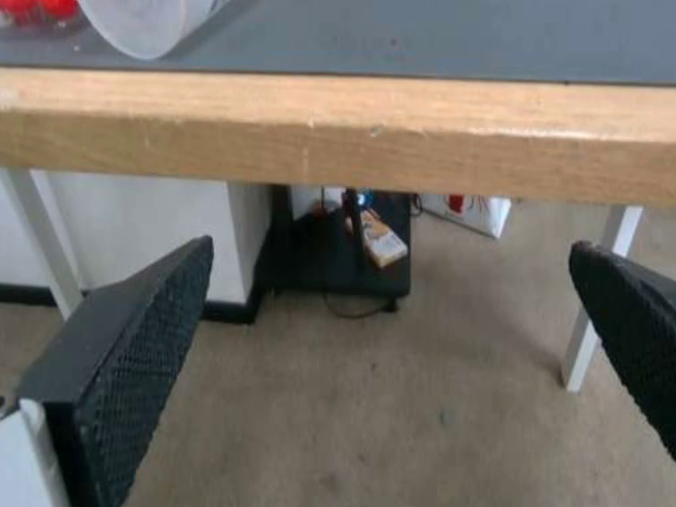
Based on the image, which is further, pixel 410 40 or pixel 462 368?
pixel 462 368

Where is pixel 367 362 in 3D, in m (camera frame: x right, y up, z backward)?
(0.071, -0.196, -1.050)

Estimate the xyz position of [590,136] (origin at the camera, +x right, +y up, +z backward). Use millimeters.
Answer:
(87, 30, -144)

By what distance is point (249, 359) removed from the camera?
1.07m

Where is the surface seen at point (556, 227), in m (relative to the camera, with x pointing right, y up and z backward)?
(0.713, 0.064, -1.385)

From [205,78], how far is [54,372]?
0.14 meters

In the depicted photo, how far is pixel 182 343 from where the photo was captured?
97 millimetres

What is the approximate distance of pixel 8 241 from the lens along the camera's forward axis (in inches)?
44.56

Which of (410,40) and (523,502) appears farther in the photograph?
(523,502)

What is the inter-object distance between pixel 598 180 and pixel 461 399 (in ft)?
2.92

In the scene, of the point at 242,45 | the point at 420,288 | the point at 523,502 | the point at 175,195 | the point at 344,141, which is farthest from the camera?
the point at 420,288

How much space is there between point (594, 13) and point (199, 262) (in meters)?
0.26

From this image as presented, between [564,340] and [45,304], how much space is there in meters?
1.38

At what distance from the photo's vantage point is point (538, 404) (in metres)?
0.95

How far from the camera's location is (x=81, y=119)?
174 millimetres

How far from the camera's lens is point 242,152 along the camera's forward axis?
0.17m

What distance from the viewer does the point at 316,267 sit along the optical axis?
1.17 meters

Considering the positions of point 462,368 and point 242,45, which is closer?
point 242,45

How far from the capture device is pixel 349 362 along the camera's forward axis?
1.05 metres

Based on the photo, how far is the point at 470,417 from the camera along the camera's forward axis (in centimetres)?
94.2

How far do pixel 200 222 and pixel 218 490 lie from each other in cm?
44.2

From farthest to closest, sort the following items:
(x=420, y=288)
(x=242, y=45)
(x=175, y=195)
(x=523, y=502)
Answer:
(x=420, y=288) → (x=175, y=195) → (x=523, y=502) → (x=242, y=45)

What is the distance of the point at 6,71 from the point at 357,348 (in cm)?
93.0
